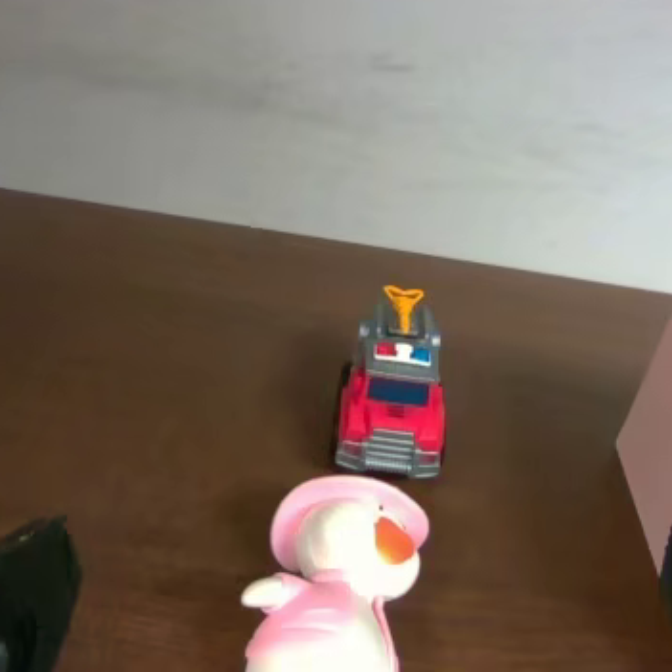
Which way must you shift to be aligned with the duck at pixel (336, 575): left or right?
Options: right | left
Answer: left
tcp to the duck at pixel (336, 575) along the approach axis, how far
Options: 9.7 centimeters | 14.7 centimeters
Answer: 9.7 centimeters
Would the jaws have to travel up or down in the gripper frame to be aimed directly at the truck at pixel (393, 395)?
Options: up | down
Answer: down
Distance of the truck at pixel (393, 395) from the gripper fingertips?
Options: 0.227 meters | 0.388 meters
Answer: 0.227 meters
